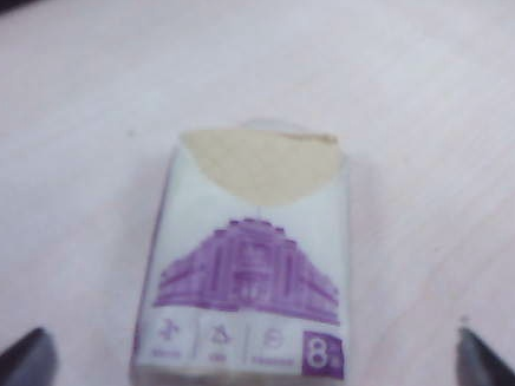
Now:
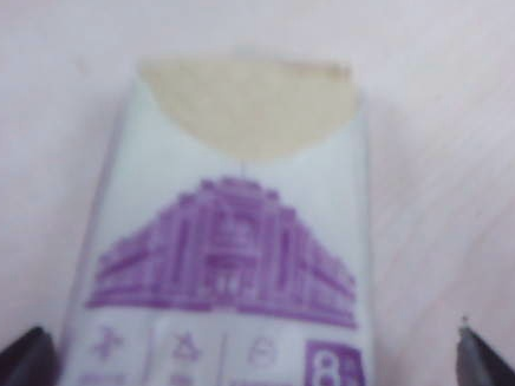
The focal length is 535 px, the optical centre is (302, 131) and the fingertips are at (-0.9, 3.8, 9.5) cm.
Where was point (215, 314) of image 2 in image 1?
[241, 312]
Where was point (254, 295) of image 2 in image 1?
[267, 300]
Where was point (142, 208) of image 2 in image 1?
[189, 238]
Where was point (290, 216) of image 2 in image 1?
[292, 245]
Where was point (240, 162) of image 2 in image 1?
[256, 207]
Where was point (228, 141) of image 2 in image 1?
[251, 190]
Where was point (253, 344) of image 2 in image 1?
[267, 332]
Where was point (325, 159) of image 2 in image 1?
[319, 204]
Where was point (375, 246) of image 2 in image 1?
[356, 270]
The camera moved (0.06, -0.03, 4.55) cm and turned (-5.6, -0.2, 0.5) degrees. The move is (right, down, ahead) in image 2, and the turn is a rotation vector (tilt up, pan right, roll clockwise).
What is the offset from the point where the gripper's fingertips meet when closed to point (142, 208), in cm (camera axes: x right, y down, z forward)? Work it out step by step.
In image 1: (189, 238)
Lens distortion: small
Without the rotation = (189, 238) rotated by (5.6, 0.2, -0.5) degrees = (193, 185)
Disparity in x = 193 - 142 = 51 px
Pixels from centre = 193 - 302 = -109 px
Depth = (focal length · move right - pixels from centre · move ahead) / disparity = (535 · 0.06 - (-109) · 4.55) / 51 = (32.1 - (-495.95)) / 51 = 528.05 / 51 = 10.4 cm
Right of the camera = (x - centre x) · depth / focal length = (142 - 302) · 10.4 / 535 = -3.1 cm
Down from the camera = (y - centre y) · depth / focal length = (208 - 131) · 10.4 / 535 = 1.5 cm
Offset = (right, down, depth) - fingertips = (-3.1, 1.5, 10.4) - (-0.9, 3.8, 9.5) = (-2.2, -2.3, 0.9) cm
Between the fingers? no
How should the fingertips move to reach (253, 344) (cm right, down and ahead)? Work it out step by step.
In image 1: (267, 332)
Lens distortion: small
Without the rotation = (267, 332) rotated by (5.6, 0.2, -0.5) degrees = (271, 275)
Disparity in y = 275 - 344 = -69 px
Pixels from centre = 275 - 131 = 144 px
Depth = (focal length · move down - pixels from centre · move ahead) / disparity = (535 · (-0.03) - 144 · 4.55) / (-69) = (-16.05 - 655.2) / (-69) = -671.25 / (-69) = 9.7 cm
Right of the camera = (x - centre x) · depth / focal length = (253 - 302) · 9.7 / 535 = -0.9 cm
Down from the camera = (y - centre y) · depth / focal length = (344 - 131) · 9.7 / 535 = 3.9 cm
Offset = (right, down, depth) - fingertips = (-0.9, 3.9, 9.7) - (-0.9, 3.8, 9.5) = (0.0, 0.1, 0.2) cm
Between the fingers? yes
